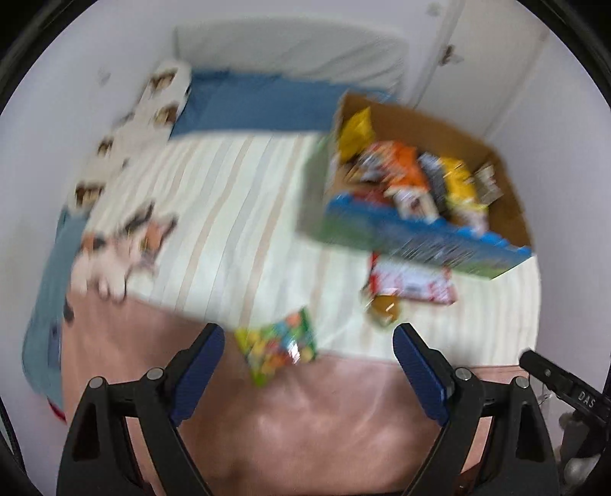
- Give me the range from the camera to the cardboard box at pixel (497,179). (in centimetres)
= 31.0
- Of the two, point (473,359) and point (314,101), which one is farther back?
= point (314,101)
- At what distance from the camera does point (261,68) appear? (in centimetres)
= 111.0
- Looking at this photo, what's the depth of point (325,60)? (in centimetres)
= 105.8
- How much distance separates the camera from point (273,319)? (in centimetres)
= 27.2
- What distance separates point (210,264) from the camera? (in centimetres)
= 28.3
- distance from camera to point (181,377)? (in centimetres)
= 6.9
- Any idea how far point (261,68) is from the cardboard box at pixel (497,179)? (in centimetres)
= 149.4
